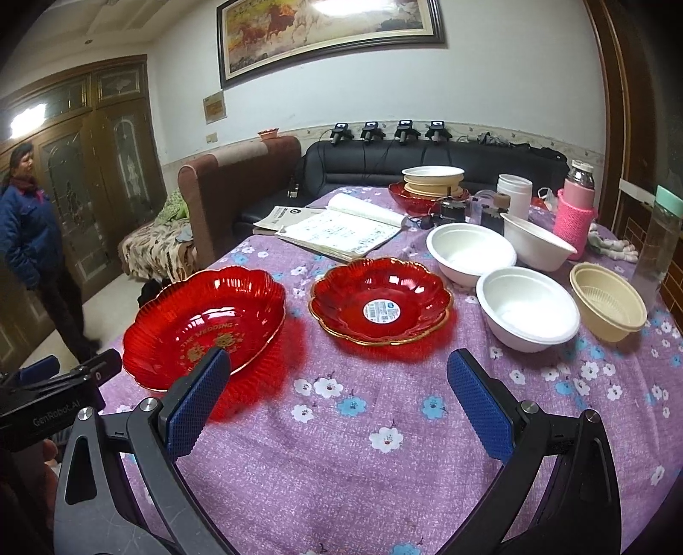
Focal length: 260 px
[request] Is the spot at pixel (515,325) more remote from the camera than the spot at pixel (450,182)?
[reply] No.
[request] Depth estimate for the spot at pixel (234,414), please. Write numbers in words.
[reply] Eight inches.
[request] Distance to the spot at pixel (282,424) exceeds distance to the spot at pixel (183,416) by how much? Write numbers in words.
[reply] Five inches.
